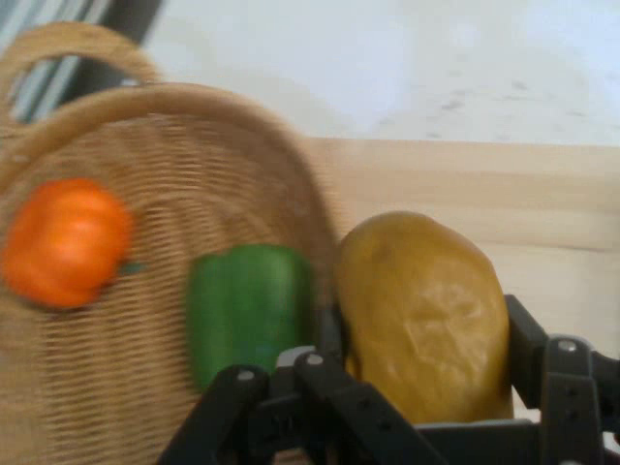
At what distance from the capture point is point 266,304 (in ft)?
1.002

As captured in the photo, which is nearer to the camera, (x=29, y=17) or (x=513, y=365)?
(x=513, y=365)

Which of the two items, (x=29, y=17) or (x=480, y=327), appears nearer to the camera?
(x=480, y=327)

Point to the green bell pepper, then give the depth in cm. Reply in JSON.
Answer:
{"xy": [249, 305], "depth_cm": 30.6}

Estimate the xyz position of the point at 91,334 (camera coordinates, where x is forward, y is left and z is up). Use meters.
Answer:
(0.375, 0.139, -0.066)

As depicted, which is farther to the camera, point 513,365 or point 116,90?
point 116,90

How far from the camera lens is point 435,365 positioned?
149 millimetres

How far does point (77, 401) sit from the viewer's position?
0.362m

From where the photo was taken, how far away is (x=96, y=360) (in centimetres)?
36.8

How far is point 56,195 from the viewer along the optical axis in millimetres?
359

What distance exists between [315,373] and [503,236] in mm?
258

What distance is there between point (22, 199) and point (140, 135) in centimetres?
8.7

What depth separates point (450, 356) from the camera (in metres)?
0.150

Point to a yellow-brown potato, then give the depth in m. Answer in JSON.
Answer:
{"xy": [423, 314], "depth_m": 0.155}

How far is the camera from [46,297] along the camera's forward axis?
354 millimetres

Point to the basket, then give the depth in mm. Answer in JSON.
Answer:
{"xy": [146, 408], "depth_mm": 354}

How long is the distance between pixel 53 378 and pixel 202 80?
0.748 ft

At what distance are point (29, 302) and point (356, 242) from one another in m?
0.287

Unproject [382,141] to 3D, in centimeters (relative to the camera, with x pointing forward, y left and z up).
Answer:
(39.2, -4.8, 6.0)

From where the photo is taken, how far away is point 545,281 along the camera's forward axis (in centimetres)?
34.4
